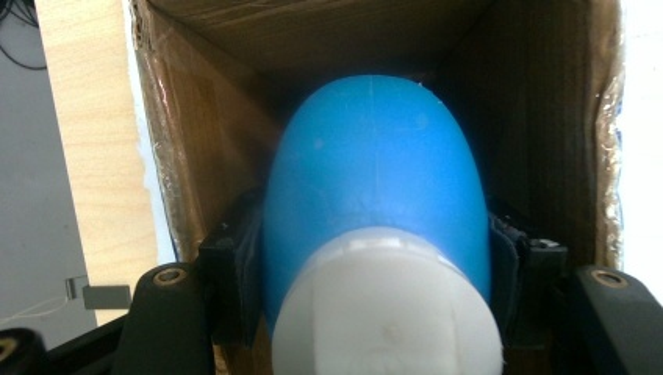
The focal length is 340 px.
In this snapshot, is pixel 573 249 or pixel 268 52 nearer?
pixel 573 249

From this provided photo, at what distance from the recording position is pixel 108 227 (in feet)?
0.94

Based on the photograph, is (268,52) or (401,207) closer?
(401,207)

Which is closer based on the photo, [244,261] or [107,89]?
[244,261]

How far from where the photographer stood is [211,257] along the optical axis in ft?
0.24

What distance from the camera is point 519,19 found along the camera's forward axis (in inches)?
3.80

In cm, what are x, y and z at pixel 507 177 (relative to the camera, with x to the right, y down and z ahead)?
(4.8, -0.3, 9.2)

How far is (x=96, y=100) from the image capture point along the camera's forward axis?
10.85 inches

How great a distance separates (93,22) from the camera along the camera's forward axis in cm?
26.9

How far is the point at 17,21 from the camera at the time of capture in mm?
1002

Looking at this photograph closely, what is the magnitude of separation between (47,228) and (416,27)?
1.32 meters

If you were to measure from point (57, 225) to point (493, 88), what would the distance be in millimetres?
1312

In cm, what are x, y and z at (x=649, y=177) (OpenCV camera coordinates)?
(20.5, -0.7, 21.7)

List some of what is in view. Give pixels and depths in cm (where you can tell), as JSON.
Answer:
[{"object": "blue bottle", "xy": [376, 180], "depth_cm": 7.5}, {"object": "white cap", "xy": [387, 311]}]

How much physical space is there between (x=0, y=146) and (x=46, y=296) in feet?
1.62

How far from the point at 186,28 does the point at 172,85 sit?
0.02m

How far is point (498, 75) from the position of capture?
11.6cm

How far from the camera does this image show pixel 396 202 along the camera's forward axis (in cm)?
7.4
